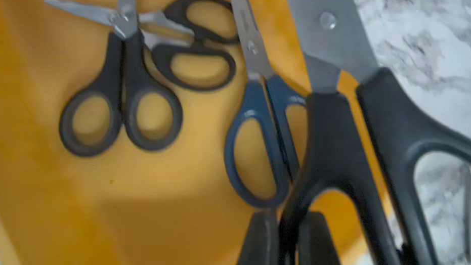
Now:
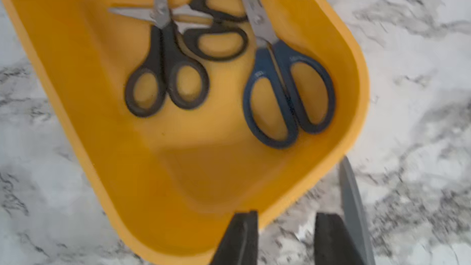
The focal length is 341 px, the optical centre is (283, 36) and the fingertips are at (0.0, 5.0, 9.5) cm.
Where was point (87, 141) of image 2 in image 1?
out of view
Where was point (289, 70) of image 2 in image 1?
[284, 112]
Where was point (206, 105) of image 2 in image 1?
[175, 147]
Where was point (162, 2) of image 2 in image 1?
[128, 4]
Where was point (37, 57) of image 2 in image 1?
out of view
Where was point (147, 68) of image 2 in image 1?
[98, 89]
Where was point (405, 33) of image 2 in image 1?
[406, 82]
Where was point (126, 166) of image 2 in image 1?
[52, 225]
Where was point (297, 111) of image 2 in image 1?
[291, 163]
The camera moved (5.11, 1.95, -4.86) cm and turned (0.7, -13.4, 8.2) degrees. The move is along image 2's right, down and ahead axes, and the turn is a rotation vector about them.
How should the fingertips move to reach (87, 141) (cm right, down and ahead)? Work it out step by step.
Same point in image 1: out of view, so can't triangulate
Depth ≈ 20.1 cm
Right of the camera ≈ -11.6 cm
Down from the camera ≈ 5.8 cm
From the fingertips = (right, down, depth) - fingertips = (-11.6, 5.8, 20.1) - (0.0, 5.0, 9.5) = (-11.6, 0.8, 10.6) cm
Between the fingers? no
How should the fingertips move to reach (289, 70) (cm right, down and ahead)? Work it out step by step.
Same point in image 1: (284, 112)
Lens distortion: small
Without the rotation = (284, 112) rotated by (-0.7, 13.4, -8.2) degrees = (377, 112)
Disparity in x = 377 - 289 = 88 px
Pixels from centre = 377 - 283 = 94 px
Depth = (focal length * move right - pixels from centre * move ahead) / disparity = (341 * 5.11 - 94 * (-4.86)) / 88 = (1742.51 - (-456.84)) / 88 = 2199.35 / 88 = 25.0 cm
Right of the camera ≈ 0.4 cm
Down from the camera ≈ 2.3 cm
From the fingertips = (right, down, depth) - fingertips = (0.4, 2.3, 25.0) - (0.0, 5.0, 9.5) = (0.4, -2.7, 15.5) cm
Between the fingers? no
